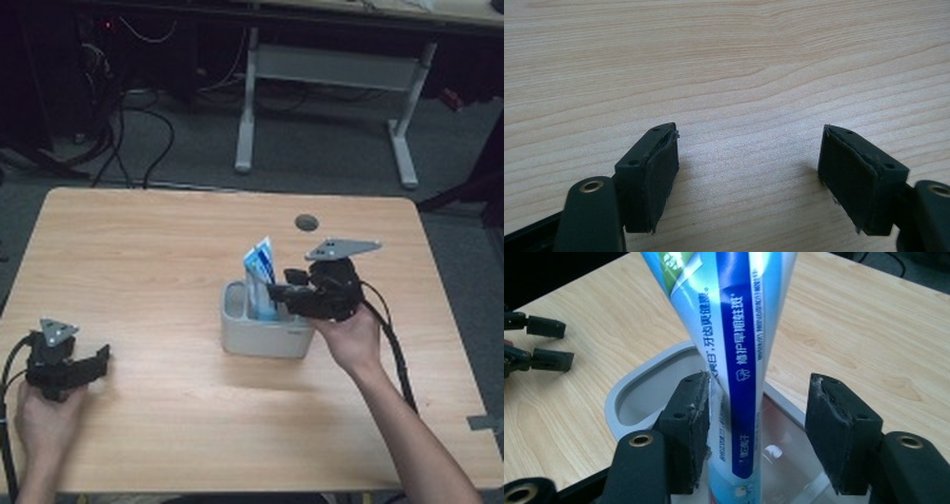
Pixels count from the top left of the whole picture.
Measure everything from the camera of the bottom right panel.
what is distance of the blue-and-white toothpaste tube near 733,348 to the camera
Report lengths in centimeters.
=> 9.5 centimeters
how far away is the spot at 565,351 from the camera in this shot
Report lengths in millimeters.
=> 359 millimeters
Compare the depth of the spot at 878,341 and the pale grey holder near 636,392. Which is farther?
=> the spot at 878,341
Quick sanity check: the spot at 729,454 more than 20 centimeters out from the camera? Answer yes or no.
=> no
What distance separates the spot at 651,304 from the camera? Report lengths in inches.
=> 15.5 inches
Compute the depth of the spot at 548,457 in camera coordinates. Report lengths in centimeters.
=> 26.4 centimeters
